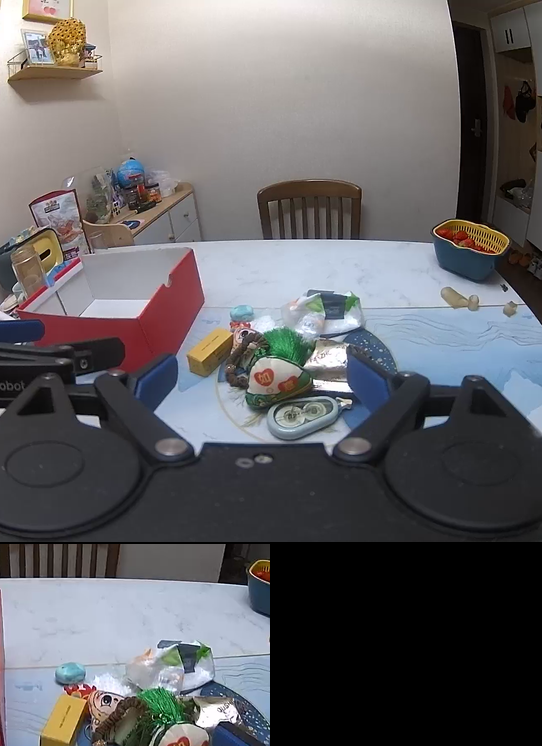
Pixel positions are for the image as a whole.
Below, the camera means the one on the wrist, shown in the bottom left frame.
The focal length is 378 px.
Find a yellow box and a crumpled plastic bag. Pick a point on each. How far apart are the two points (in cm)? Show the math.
Yellow box: at (62, 729), depth ≈ 37.3 cm
Crumpled plastic bag: at (172, 666), depth ≈ 47.1 cm
Difference in the image plane ≈ 14.3 cm
Depth difference = 47.1 − 37.3 = 9.8 cm
Straight-line distance = √(difference in the image plane² + depth difference²) = √(14.3² + 9.8²) = 17.3 cm
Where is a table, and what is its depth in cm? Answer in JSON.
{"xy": [146, 612], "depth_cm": 68.0}
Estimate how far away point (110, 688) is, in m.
0.463
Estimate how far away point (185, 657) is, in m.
0.487
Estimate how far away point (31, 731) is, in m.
0.411
